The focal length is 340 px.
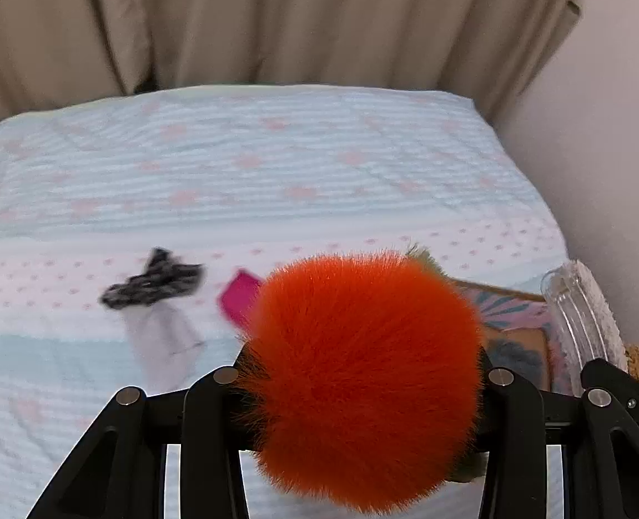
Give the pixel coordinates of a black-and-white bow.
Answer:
(154,277)

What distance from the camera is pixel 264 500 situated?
32.5 cm

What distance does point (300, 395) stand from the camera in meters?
0.069

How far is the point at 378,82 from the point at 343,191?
372 mm

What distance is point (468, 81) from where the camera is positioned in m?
0.805

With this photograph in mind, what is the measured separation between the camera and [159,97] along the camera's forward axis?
0.627 meters

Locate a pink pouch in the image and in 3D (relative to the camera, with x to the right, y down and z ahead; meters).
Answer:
(238, 301), at (-0.105, 0.054, 0.432)

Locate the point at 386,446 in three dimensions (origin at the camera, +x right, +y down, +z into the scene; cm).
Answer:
(1.3, 3.9, 6.2)

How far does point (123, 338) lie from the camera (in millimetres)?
408

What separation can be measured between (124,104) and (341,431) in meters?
0.812

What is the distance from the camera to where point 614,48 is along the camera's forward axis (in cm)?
43.9

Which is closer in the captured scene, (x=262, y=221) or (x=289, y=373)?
(x=289, y=373)

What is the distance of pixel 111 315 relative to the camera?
1.382ft

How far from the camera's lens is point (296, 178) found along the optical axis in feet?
1.962

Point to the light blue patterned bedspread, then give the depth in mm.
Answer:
[253,175], 591 mm

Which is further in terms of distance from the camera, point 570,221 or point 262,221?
point 570,221

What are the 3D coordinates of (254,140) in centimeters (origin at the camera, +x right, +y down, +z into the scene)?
(-12.8, -22.4, 61.7)

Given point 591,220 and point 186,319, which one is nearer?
point 186,319

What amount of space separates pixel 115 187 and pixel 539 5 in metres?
1.073

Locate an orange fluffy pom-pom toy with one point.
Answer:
[365, 380]

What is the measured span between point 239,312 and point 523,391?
0.387 metres
